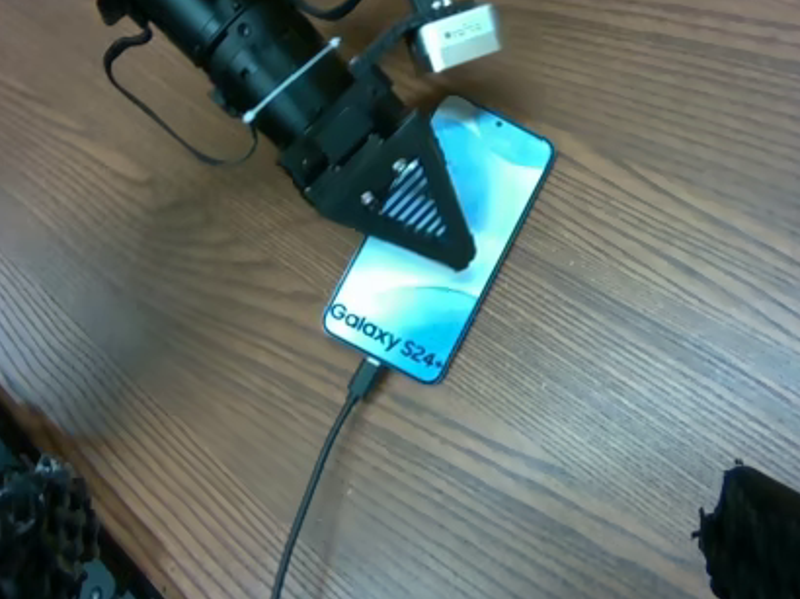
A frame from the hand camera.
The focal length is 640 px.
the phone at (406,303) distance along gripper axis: 26 centimetres
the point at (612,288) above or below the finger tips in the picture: above
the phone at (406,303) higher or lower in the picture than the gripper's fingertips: higher
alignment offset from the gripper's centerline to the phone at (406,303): left: 1 centimetre, down: 10 centimetres
